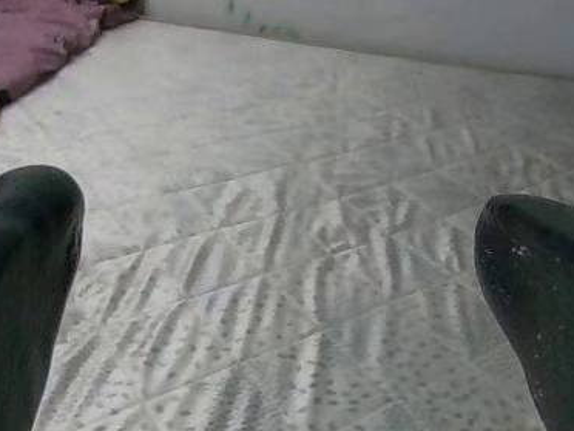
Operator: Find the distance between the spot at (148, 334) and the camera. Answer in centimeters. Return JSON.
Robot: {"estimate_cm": 60.2}
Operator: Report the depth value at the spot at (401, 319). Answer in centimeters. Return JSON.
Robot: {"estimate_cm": 66.9}
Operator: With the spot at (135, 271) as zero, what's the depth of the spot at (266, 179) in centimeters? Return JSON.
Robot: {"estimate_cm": 18.4}
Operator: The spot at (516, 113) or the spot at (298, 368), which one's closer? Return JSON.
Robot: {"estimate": "spot at (298, 368)"}
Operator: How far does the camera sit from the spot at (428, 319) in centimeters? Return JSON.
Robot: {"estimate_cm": 67.5}
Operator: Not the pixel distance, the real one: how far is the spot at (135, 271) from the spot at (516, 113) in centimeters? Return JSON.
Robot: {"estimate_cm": 77.8}
